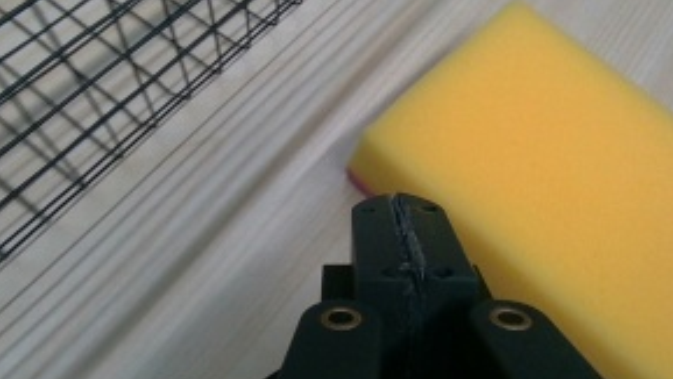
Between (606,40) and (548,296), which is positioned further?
(606,40)

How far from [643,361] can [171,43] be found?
160mm

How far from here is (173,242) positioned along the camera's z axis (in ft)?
0.46

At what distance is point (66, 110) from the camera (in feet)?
0.50

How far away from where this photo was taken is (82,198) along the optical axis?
14.3 centimetres

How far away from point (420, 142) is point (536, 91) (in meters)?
0.04

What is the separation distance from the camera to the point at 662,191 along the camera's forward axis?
0.13m

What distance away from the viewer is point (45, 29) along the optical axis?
15.9 cm

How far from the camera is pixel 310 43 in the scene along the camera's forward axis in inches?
6.81

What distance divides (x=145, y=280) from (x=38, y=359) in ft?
0.10

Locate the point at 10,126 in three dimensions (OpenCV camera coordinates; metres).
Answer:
(-0.095, -0.018, 0.149)

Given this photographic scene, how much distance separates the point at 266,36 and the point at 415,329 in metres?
0.12

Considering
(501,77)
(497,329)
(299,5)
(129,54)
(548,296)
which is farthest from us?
(299,5)

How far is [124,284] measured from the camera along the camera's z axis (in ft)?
0.44

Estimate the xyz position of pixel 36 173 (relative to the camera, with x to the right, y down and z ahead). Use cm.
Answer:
(-8.4, -0.4, 14.2)

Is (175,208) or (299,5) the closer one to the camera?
(175,208)

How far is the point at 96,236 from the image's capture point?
0.14 metres

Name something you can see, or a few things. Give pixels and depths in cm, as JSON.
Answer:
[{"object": "basket", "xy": [31, 63], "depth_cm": 15.8}]
